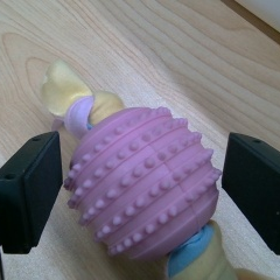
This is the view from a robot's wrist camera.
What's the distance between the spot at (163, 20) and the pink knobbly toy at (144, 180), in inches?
Approximately 5.7 inches.
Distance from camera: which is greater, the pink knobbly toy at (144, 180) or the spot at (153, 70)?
The spot at (153, 70).
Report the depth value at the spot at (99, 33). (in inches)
Approximately 6.7 inches.
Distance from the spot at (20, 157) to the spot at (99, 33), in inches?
Approximately 4.9 inches.
